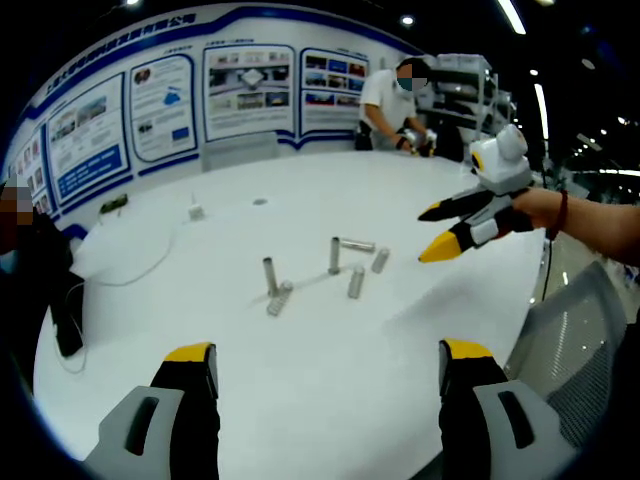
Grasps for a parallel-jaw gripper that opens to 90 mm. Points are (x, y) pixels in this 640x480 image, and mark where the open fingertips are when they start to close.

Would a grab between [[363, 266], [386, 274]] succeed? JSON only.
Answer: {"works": false, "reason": "slips"}

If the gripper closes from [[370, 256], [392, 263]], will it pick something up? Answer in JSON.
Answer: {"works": true}

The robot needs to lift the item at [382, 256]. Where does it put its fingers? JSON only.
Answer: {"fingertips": [[370, 257], [391, 264]]}

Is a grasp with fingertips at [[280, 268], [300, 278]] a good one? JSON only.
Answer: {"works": false, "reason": "slips"}

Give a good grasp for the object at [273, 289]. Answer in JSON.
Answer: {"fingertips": [[261, 274], [281, 283]]}

